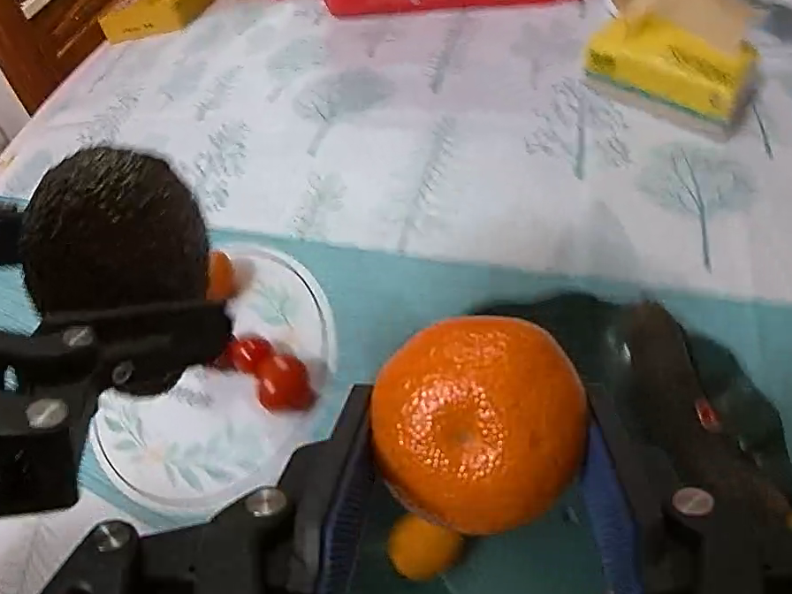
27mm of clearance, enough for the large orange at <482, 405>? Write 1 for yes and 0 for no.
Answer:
0
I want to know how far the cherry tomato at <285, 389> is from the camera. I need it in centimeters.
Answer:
About 28.8cm
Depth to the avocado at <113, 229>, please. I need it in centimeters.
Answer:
About 11.2cm
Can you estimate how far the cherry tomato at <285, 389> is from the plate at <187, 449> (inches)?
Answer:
About 3.4in
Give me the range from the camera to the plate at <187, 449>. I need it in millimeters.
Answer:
About 290mm
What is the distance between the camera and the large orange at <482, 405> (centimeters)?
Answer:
About 9.5cm
